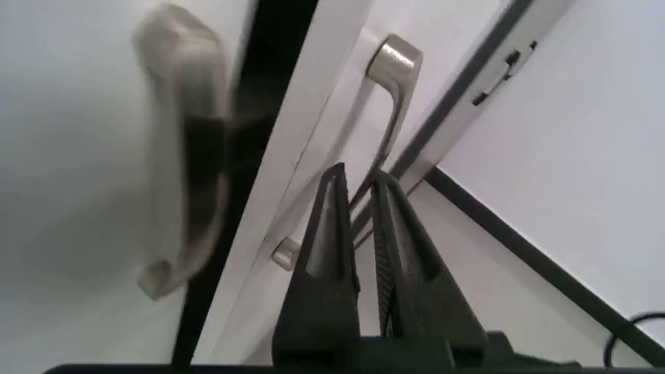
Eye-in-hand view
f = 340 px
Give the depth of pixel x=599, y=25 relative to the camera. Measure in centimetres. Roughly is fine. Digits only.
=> 84
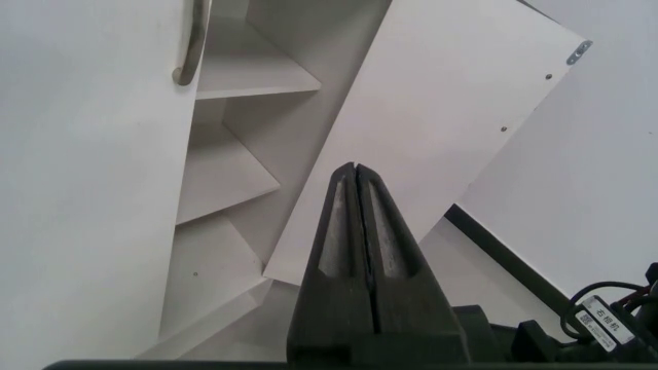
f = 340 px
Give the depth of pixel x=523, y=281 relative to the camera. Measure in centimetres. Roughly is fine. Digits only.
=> 126
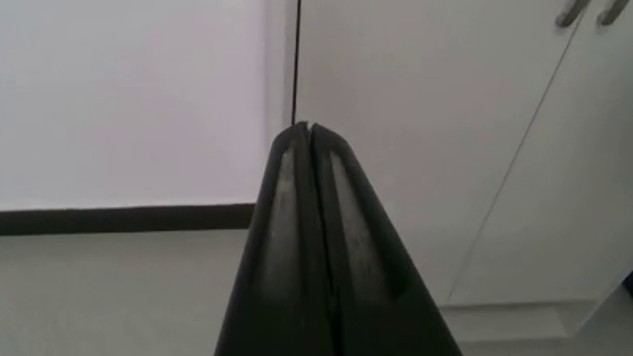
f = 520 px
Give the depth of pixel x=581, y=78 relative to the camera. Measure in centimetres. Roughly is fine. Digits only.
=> 37
